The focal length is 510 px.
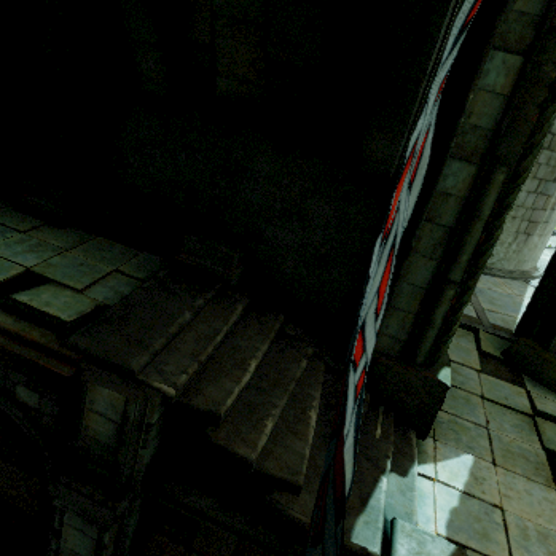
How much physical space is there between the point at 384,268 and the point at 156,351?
3.45m

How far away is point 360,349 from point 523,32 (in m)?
4.44

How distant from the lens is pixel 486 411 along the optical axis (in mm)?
8381

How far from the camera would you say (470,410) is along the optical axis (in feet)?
27.1

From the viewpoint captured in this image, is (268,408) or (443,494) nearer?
(268,408)

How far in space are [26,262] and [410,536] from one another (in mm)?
5501

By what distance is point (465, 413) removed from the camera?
321 inches

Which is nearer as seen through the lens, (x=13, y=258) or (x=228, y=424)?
(x=228, y=424)

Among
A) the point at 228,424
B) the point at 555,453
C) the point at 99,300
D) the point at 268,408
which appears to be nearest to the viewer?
the point at 228,424

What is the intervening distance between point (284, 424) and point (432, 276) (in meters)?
2.57

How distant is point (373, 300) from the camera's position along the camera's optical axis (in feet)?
8.67

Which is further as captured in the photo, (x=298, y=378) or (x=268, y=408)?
(x=298, y=378)

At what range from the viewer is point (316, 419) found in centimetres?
611

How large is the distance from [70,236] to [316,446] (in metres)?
4.64

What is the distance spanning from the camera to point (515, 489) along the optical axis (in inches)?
272

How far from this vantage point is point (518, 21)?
532cm

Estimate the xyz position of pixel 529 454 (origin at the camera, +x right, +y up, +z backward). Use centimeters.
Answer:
(351, -247, -767)

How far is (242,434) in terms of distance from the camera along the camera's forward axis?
530 centimetres

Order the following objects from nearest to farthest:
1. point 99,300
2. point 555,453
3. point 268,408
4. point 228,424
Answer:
point 228,424
point 268,408
point 99,300
point 555,453

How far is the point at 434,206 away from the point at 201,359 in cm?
327

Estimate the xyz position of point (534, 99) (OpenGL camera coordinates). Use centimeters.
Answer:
(273, 194, -559)

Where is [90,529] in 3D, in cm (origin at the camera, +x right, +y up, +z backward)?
(-200, -263, -540)

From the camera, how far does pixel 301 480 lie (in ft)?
17.0
